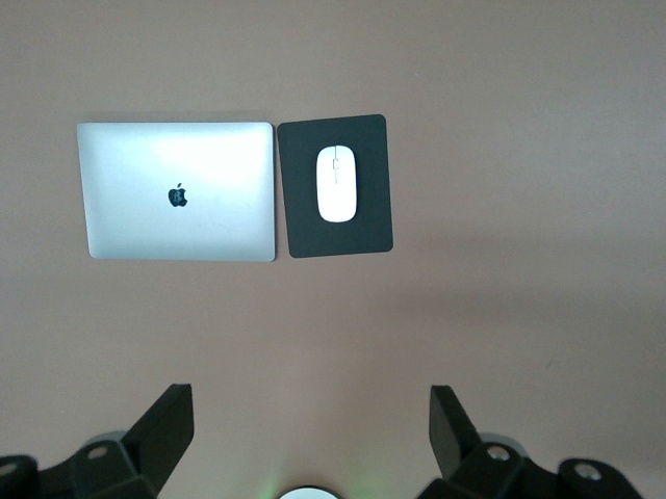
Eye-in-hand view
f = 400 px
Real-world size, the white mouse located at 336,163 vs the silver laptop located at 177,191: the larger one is the silver laptop.
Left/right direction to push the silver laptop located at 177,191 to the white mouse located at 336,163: right.
